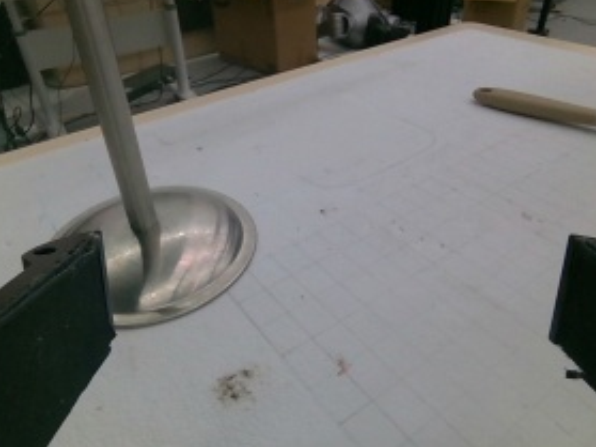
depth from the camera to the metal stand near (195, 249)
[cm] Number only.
31.5
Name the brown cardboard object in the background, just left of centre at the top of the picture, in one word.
Box
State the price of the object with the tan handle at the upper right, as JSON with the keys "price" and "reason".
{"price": null, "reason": "The photo doesn't show what it costs, so I can't tell."}
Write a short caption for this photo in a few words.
Gripper over a marked white tabletop
